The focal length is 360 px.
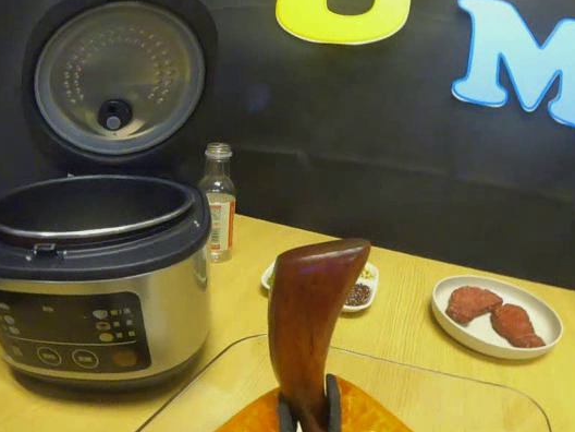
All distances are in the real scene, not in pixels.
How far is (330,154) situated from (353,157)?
50mm

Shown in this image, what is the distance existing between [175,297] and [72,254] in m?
0.084

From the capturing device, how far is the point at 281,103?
2.424 ft

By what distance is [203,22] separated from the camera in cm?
30.8

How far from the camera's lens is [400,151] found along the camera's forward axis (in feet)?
2.291

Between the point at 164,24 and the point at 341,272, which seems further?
the point at 164,24

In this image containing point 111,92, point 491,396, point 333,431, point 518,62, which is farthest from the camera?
point 518,62

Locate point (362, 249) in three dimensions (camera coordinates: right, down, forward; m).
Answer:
(0.022, 0.011, 0.099)

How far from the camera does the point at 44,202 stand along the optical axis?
0.320 meters

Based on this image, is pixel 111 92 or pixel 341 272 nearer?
pixel 341 272

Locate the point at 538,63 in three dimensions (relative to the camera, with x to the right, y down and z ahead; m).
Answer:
(0.539, -0.398, 0.549)

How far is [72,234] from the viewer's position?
7.99 inches

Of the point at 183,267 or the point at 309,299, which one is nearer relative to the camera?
the point at 309,299

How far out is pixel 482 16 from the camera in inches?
22.21

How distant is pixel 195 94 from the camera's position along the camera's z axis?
368mm

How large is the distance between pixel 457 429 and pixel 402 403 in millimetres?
65

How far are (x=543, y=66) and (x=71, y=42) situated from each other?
0.856m

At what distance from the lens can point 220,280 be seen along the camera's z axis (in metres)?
0.498

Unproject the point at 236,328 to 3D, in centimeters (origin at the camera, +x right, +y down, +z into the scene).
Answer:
(-6.1, 14.9, 38.7)

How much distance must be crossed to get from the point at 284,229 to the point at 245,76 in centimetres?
40.7

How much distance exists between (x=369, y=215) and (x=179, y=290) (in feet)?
1.890

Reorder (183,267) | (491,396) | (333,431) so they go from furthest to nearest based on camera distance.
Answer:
1. (491,396)
2. (183,267)
3. (333,431)

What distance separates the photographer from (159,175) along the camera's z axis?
40.6 cm
